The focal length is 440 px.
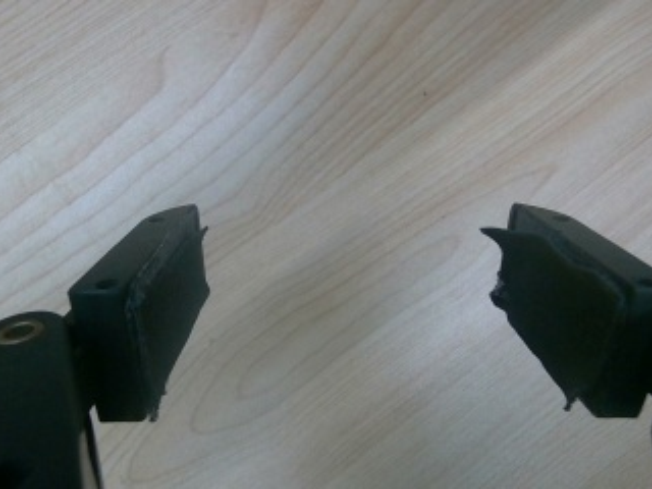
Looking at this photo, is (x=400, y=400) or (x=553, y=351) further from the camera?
(x=400, y=400)

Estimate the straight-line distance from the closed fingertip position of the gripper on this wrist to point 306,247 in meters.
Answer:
0.068

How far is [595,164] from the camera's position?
0.590 feet

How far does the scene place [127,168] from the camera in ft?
0.575

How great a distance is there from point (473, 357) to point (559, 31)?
0.140 metres

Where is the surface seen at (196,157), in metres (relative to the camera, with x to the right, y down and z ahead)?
(-0.052, -0.035, 0.176)

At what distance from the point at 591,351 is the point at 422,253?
3.89 inches

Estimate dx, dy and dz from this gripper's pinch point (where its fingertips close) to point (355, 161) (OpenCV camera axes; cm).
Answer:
(0.8, -2.8, 7.0)

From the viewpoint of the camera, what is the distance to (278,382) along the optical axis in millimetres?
170

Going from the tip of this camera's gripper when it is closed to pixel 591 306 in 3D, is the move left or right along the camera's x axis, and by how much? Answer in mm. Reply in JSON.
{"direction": "right", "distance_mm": 42}

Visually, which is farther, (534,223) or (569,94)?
(569,94)

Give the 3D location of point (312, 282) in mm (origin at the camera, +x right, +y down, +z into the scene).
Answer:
(-5, 15, 173)

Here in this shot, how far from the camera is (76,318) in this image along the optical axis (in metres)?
0.072

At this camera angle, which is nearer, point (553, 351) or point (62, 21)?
point (553, 351)

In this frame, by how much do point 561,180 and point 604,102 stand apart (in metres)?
0.038

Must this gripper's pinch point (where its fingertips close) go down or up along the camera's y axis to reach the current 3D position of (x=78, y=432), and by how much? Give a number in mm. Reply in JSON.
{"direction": "down", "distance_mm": 28}

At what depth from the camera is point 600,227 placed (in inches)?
6.99

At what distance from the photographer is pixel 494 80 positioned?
7.16 inches

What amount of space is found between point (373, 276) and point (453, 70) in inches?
3.58

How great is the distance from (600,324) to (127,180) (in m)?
0.165

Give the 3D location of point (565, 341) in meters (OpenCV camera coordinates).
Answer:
(0.046, 0.019, 0.085)

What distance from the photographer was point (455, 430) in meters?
0.169

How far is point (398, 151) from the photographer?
0.178m

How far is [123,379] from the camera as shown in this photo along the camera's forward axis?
0.248ft

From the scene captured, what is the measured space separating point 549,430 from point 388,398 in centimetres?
6.4
